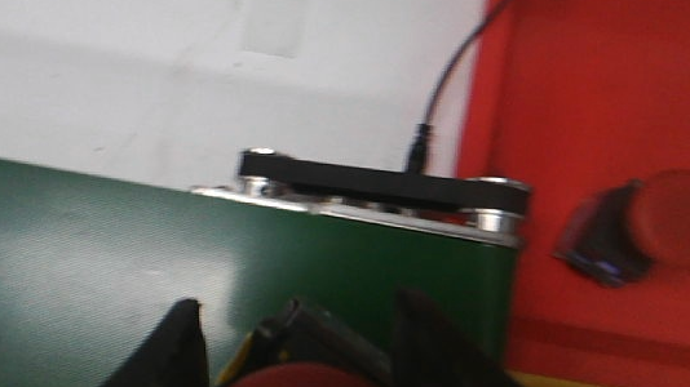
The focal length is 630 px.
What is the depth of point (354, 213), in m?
0.24
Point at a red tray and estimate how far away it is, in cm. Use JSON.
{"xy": [591, 89], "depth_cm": 32.7}
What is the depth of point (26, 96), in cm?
32.0
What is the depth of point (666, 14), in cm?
33.8
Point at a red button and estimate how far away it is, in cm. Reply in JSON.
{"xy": [668, 212], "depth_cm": 23.5}
